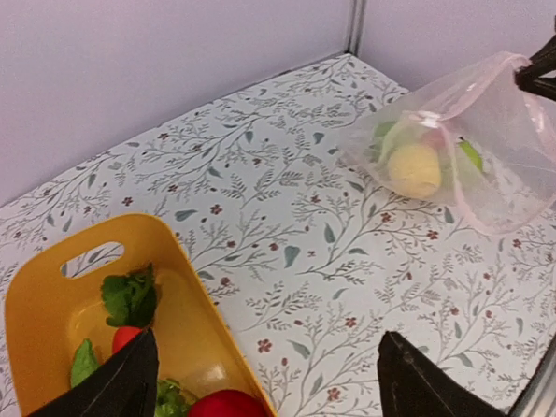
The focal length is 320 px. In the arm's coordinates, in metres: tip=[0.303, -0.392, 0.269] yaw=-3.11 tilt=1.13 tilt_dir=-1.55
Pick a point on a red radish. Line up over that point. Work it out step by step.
Red radish: pixel (224, 403)
Where the gripper would land: (263, 383)
Error right in the image ≈ -0.034 m
Error up in the image ≈ -0.016 m
Image right, in the arm's axes = (cos(yaw), sin(yaw)) = (cos(-3.11), sin(-3.11)) = (-1.000, -0.032)
Image up, in the arm's axes = (-sin(yaw), cos(yaw)) = (0.032, -1.000)
Move = error right × image right + error up × image up = -0.034 × (-1.000, -0.032) + (-0.016) × (0.032, -1.000) = (0.033, 0.017) m
Goal = tip + move = (0.303, -0.392) + (0.033, 0.017) = (0.336, -0.375) m
Length of the move = √(0.033² + 0.017²) = 0.037 m
Lined up already (within 0.02 m)? 0.037 ≥ 0.02, so no
